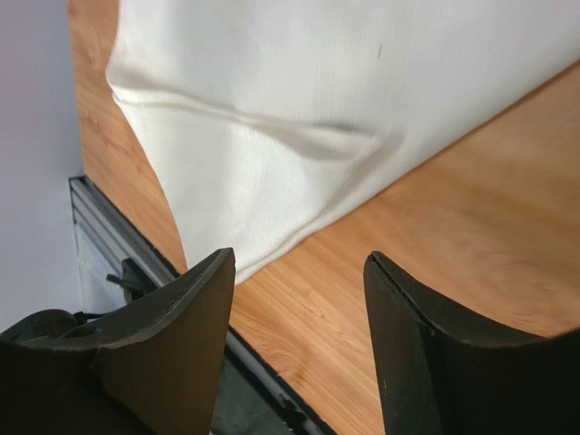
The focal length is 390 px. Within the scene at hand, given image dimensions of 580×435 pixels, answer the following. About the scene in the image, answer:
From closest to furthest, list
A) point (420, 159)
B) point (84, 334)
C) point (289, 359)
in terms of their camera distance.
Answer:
point (84, 334)
point (420, 159)
point (289, 359)

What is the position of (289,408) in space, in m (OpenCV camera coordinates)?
(0.000, 0.155, 0.317)

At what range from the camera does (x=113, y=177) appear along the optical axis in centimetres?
46.8

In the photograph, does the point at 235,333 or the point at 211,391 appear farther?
the point at 235,333

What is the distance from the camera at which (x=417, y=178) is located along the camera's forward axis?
0.18 m

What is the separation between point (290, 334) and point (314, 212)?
9.8 centimetres

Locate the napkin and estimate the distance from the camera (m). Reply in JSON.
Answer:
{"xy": [325, 91], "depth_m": 0.204}

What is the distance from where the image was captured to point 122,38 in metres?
0.37

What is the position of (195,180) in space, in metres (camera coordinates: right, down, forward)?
(-0.079, -0.031, 0.327)

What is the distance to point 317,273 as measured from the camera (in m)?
0.24

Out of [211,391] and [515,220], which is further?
[515,220]

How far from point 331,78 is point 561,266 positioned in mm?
133

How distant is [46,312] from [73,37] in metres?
0.32

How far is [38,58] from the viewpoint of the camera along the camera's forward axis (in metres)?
0.50

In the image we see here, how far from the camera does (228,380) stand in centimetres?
36.2

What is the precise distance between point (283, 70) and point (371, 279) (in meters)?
0.14

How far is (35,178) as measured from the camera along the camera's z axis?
57.4 centimetres

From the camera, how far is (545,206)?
14.1 cm
